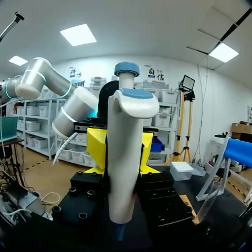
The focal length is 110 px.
Is the spot at pixel (64, 176) further away from the camera than the spot at pixel (202, 101)? Answer yes or no.
Answer: no
How far does the camera sit from the spot at pixel (65, 147), in feet? Round it.
Answer: 7 feet
What is the depth value of the spot at pixel (81, 62), in feet? Round it.
Answer: 8 feet
the spot at pixel (72, 63) or the spot at pixel (138, 49) nearer to camera
Answer: the spot at pixel (138, 49)
What distance is the spot at pixel (122, 48) from the camera at, in feet? Round it.
Answer: 7 feet
